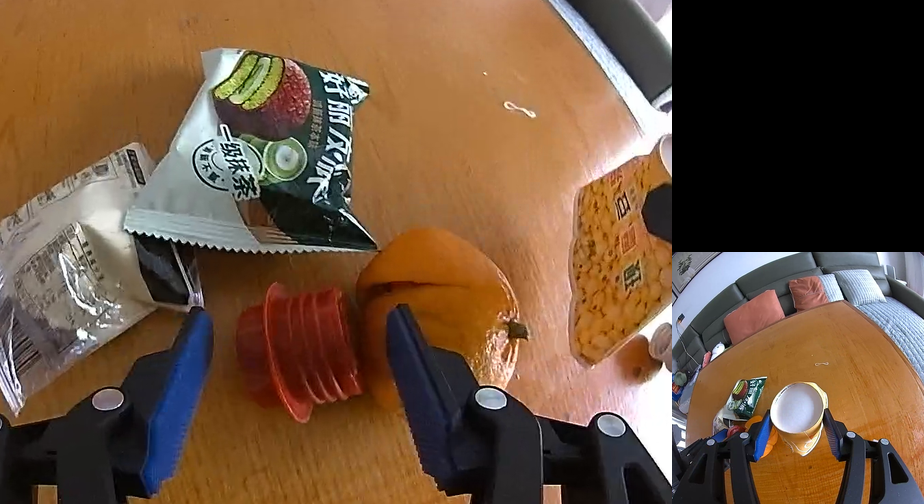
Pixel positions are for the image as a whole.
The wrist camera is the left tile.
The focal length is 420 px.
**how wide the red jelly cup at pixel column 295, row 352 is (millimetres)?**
My estimate is 35 millimetres.

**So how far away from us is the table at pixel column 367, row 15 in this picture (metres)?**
Its depth is about 0.258 metres.

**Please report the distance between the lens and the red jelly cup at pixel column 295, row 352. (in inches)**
The red jelly cup at pixel column 295, row 352 sits about 4.6 inches away.

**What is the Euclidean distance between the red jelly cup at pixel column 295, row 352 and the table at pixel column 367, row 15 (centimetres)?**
Approximately 23.2 centimetres.

